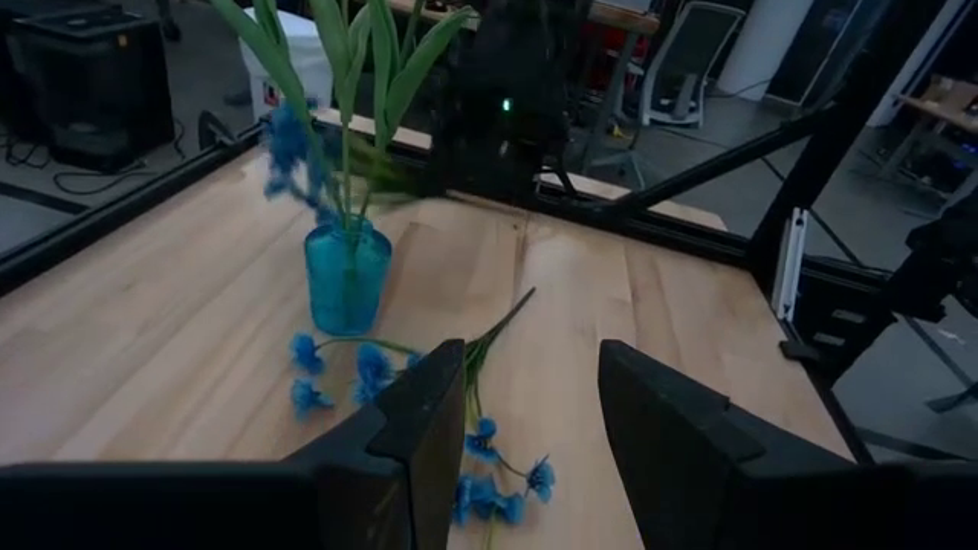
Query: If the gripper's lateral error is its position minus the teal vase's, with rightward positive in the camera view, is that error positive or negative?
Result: positive
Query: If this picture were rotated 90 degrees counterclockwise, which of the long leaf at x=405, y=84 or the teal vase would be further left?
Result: the long leaf
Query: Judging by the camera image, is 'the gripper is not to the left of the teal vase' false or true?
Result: true
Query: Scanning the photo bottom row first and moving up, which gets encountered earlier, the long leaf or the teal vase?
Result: the teal vase
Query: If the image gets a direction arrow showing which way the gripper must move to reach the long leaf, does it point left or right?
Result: left
